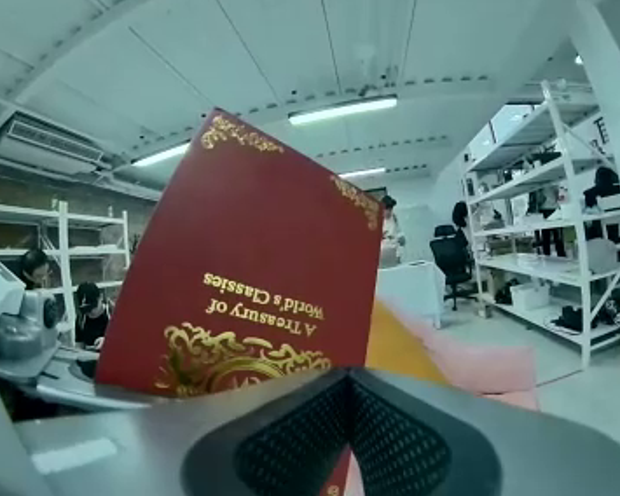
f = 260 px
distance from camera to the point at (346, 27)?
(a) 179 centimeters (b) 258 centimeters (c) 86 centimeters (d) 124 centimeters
a
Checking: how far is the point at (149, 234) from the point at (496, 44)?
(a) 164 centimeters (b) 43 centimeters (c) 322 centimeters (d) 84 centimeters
c
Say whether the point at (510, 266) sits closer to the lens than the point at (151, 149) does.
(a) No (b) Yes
b
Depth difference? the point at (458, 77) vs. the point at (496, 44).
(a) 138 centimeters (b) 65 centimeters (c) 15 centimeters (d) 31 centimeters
b
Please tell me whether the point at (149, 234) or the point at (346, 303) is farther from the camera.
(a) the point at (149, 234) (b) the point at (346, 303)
b
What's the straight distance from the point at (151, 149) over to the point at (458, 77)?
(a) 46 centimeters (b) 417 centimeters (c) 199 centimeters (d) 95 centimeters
b
